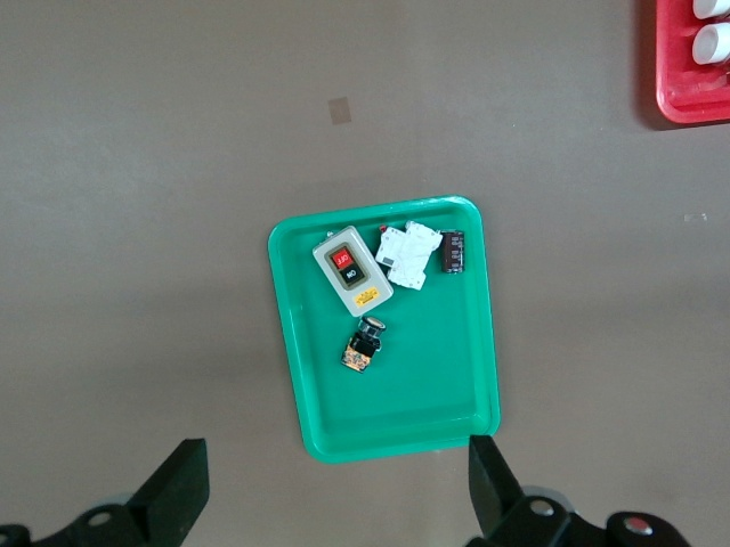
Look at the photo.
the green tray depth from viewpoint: 606 mm
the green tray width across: 268 mm
